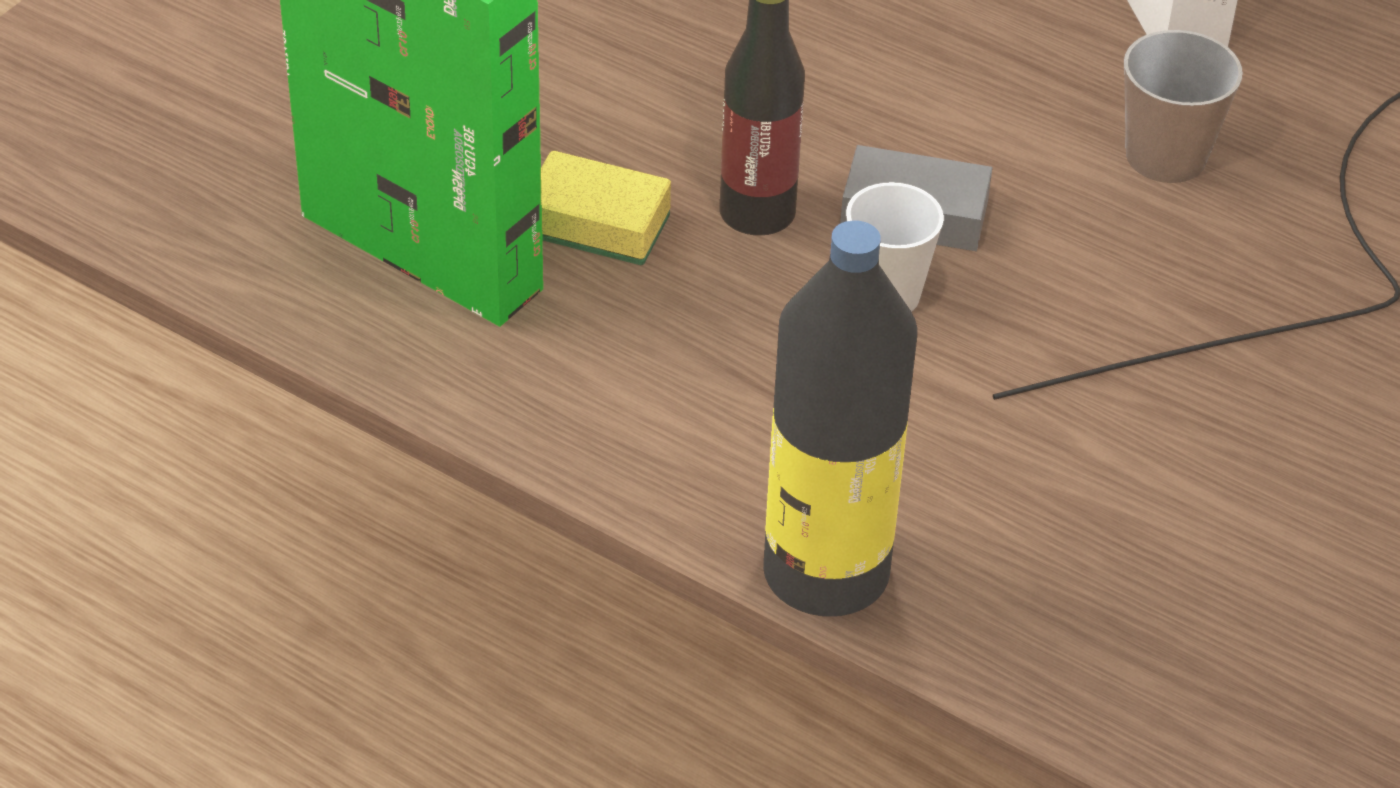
How far away does the spot at <1344, 466> sit from the point where this was shot? ~2.02 meters
Relative to the camera, is the bottle seen at <839, 431> farther off than the cup seen at <1176, 102>? Return a boolean. false
Which has the lower depth value, the spot at <548, 36> or the spot at <1077, 728>? the spot at <1077, 728>
For this image, determine the depth of the sponge seen at <602, 207>. ~2.14 meters
distance from camera to the spot at <455, 231>? ~2.06 meters
